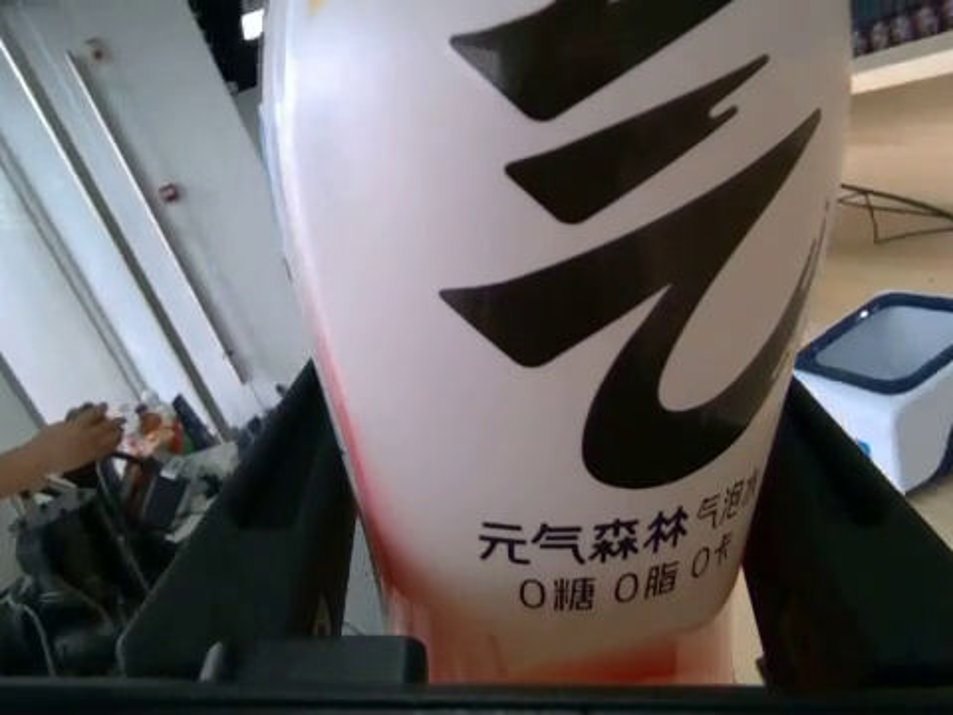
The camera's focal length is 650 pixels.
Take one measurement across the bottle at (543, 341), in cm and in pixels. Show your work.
Physical span ≈ 5.3 cm
Opposite edges: (314, 341), (797, 341)
Span in pixels = 797 - 314 = 483 px
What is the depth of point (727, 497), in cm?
7.8
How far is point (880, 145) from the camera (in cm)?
74.5
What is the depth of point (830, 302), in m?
0.554
